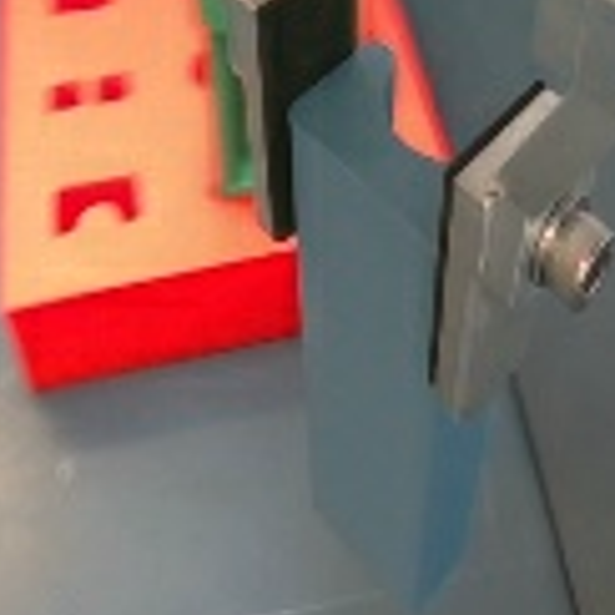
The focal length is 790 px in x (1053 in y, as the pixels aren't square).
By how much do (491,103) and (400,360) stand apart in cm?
35.1

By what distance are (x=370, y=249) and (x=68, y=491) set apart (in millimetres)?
277

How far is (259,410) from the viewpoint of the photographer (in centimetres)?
40.5

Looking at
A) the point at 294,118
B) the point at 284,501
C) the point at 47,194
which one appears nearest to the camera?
the point at 294,118

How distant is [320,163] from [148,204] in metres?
0.273

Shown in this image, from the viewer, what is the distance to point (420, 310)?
0.143m

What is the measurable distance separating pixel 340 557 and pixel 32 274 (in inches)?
6.96

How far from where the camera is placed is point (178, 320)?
402 millimetres

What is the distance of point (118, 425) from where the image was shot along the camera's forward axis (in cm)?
40.0

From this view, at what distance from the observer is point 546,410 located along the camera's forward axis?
15.17 inches

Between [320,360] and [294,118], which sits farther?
[320,360]

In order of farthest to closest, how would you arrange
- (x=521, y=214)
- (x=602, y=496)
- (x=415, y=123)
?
(x=415, y=123) > (x=602, y=496) > (x=521, y=214)

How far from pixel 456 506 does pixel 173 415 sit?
0.789ft

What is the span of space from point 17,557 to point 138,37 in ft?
0.767

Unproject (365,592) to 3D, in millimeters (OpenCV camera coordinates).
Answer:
(27, 99, 354)

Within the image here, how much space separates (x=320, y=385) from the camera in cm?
18.1

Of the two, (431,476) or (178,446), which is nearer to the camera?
(431,476)

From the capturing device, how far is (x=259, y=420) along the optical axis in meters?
0.402

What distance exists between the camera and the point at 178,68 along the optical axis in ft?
1.510

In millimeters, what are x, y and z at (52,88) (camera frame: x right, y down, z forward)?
(-139, -89, 452)

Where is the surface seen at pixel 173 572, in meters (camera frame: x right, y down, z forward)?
(-0.062, 0.092, 0.360)

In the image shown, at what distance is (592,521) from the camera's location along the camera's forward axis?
0.348 meters

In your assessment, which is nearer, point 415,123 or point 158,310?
point 158,310
